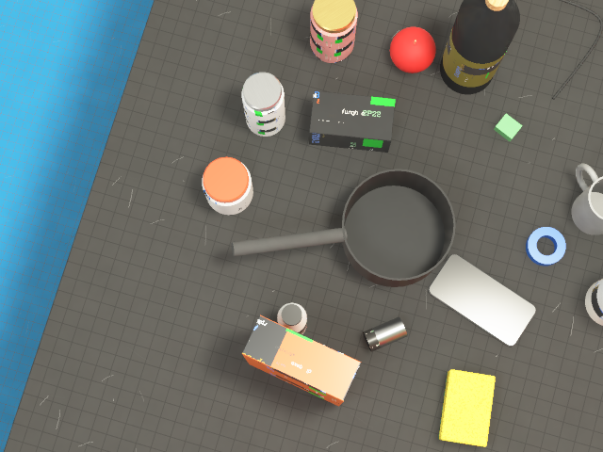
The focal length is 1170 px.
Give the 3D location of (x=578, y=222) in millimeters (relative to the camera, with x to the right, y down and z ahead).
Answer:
(433, -5, 1826)

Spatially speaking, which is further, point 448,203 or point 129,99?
point 129,99

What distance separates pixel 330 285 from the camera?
1830 millimetres

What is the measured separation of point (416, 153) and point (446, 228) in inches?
5.33

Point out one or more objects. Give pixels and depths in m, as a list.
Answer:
- jar (227, 185): 1.761 m
- battery (384, 334): 1.783 m

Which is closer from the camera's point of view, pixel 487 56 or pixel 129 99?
pixel 487 56

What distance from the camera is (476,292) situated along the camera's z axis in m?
1.819

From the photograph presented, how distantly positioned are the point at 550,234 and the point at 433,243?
18.2cm

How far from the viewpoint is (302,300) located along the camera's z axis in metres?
1.826

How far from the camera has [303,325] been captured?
1.719 metres

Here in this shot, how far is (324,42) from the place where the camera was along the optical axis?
180.3cm

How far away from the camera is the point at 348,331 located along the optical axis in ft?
5.961

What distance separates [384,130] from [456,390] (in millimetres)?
410

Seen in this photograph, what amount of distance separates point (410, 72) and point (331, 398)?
546 mm

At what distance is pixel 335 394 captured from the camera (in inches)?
62.18

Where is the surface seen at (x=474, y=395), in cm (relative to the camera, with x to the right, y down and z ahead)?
(26.0, 25.5, 176.1)

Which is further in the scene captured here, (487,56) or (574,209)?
(574,209)

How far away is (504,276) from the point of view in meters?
1.832
